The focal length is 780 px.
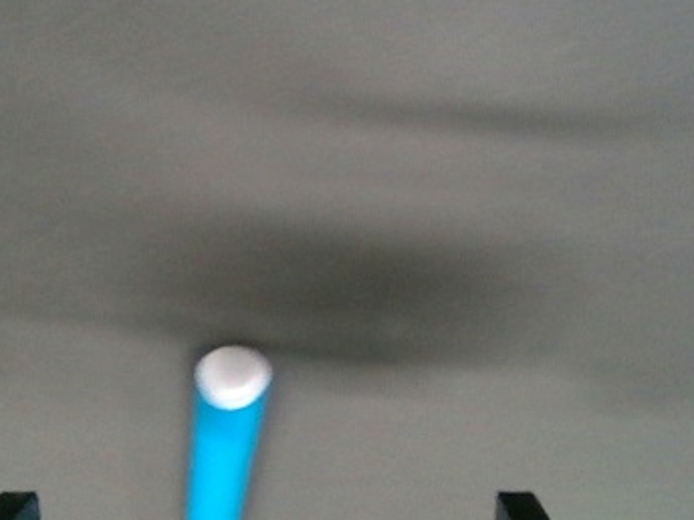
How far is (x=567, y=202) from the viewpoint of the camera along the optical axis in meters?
0.136

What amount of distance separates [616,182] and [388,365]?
0.218ft

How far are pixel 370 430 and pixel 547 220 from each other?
81 mm

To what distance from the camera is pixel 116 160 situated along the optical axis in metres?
0.133

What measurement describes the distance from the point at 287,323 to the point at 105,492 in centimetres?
10.5

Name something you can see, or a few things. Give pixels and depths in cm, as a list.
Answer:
- blue marker (222, 466): 18.9 cm

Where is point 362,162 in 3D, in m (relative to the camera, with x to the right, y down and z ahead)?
(0.002, -0.016, 0.131)

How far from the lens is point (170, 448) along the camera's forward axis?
0.684 ft

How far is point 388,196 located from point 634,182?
4.1 centimetres

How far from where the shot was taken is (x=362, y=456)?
0.206 m

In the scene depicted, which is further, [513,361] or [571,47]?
[513,361]

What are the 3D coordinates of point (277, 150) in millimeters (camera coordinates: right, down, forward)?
(-12, -18, 130)

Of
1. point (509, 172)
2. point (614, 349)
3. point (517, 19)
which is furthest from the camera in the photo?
point (614, 349)

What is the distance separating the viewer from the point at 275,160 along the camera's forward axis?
13.1 cm

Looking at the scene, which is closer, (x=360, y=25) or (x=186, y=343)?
(x=360, y=25)

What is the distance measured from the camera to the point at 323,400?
0.613 feet

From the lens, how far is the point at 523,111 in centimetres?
12.3

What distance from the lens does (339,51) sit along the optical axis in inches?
4.55
